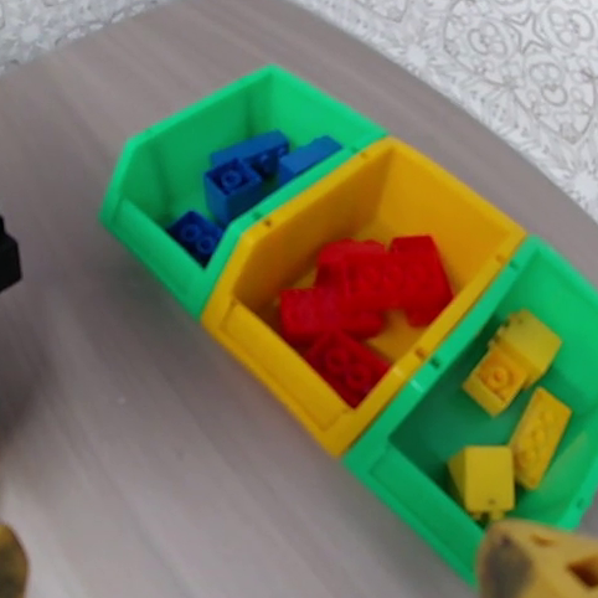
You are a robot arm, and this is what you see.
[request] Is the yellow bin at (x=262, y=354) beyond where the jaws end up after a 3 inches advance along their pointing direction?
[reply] yes
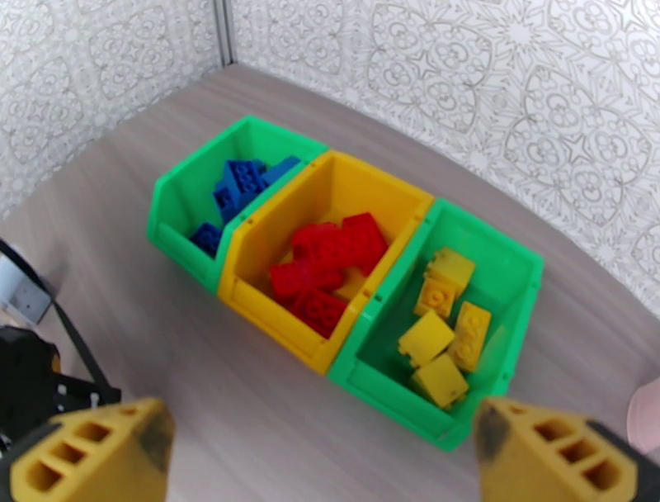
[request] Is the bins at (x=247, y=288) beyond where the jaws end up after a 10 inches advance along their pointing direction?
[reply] no
